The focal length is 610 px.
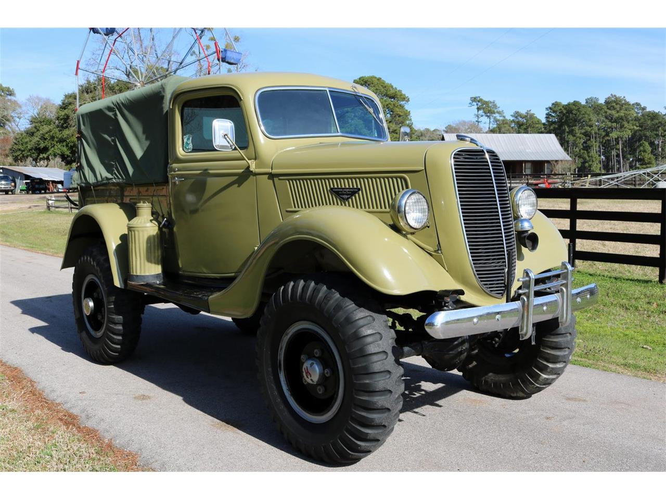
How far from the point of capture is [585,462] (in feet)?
11.8

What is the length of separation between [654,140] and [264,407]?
8644 centimetres

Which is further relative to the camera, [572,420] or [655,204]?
[655,204]

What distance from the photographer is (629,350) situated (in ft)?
19.4

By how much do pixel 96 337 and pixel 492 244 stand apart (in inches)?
149

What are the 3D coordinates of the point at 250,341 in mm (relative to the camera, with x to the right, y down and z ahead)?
(-877, 970, 6496)

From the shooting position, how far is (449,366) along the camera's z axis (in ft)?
13.9

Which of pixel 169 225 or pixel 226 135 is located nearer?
pixel 226 135

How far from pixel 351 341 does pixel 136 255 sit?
259cm

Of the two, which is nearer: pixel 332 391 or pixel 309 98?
pixel 332 391

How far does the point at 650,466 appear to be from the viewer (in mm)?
3523

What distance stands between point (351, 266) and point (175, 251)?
2.44 m

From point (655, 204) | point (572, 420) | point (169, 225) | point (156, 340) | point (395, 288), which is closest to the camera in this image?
point (395, 288)

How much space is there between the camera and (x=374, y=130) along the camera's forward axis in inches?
206

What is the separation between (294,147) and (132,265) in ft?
5.86

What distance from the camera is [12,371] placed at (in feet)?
17.9

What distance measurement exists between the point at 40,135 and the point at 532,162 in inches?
1718

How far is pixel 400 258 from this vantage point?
350 cm

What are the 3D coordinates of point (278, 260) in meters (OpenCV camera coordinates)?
(-0.37, 0.07, 4.12)

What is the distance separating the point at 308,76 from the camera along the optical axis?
199 inches

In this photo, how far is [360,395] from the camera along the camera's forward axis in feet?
11.0

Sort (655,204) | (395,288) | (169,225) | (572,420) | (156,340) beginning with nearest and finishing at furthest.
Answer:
(395,288) → (572,420) → (169,225) → (156,340) → (655,204)

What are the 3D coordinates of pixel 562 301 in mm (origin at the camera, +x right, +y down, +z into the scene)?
(1431, 319, 3830)
